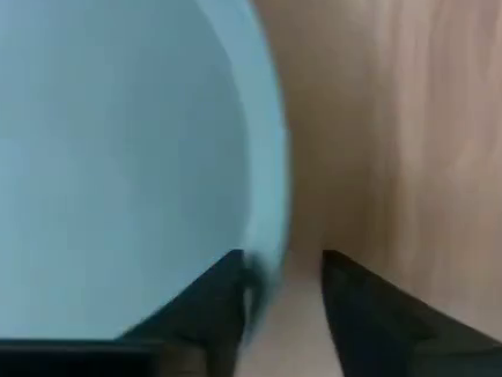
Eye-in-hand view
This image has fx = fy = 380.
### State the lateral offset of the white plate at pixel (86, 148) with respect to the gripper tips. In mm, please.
left by 60mm

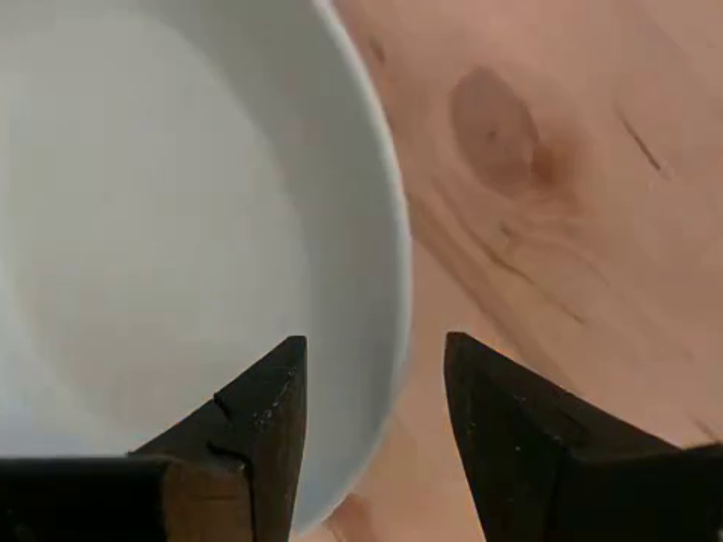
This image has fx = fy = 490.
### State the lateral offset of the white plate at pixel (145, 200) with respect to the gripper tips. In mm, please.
left by 71mm

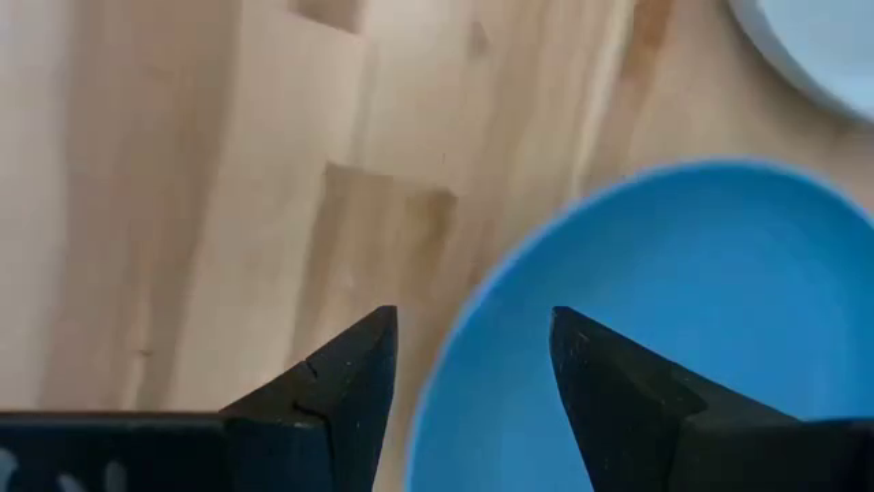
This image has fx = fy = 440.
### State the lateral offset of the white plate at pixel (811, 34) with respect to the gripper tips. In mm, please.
right by 144mm

